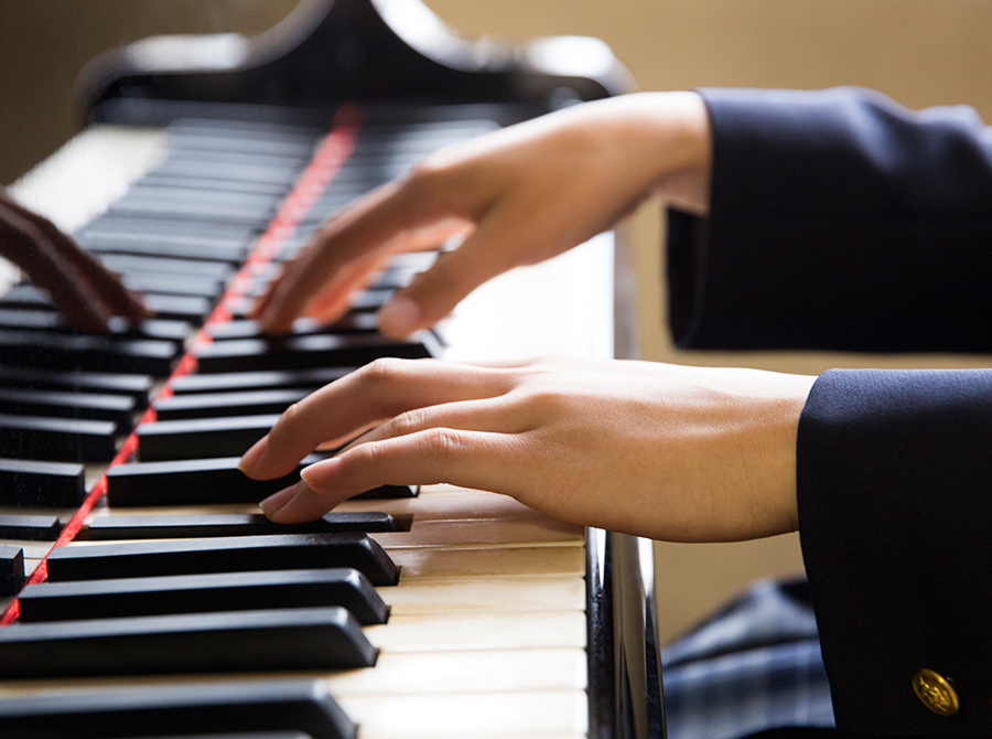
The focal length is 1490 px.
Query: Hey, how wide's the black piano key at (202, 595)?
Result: 9 millimeters.
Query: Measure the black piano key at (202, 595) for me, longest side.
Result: 88 millimeters.
